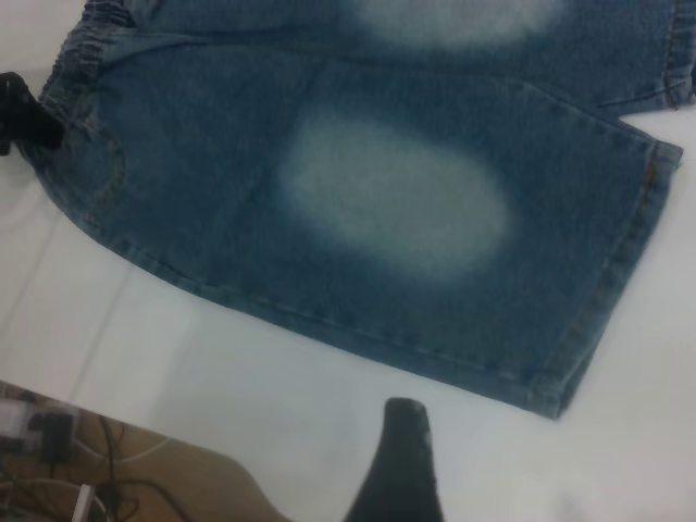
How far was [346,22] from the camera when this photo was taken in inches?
20.38

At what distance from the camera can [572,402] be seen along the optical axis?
399 mm

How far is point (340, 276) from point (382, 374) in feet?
0.243

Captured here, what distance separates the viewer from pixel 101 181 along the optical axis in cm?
53.2

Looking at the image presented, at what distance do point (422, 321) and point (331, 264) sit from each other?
0.254 ft

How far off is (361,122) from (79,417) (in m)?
0.301

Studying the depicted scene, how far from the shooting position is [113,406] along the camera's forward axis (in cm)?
48.9

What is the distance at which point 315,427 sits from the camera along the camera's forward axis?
1.453 feet

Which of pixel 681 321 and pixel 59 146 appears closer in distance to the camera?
pixel 681 321

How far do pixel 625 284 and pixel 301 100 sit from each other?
265 mm

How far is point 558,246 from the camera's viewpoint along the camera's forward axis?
425 millimetres

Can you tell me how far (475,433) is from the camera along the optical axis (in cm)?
41.1

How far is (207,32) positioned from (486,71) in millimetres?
235

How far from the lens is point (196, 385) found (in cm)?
47.6

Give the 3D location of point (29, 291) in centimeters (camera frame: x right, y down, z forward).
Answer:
(-25.2, 2.0, 54.0)

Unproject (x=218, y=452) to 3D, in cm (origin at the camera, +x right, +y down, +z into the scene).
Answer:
(-8.5, 12.8, 45.6)

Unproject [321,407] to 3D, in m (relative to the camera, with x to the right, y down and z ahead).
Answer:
(-0.014, 0.095, 0.446)

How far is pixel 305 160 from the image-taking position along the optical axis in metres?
0.495

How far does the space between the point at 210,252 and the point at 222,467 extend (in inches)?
6.02
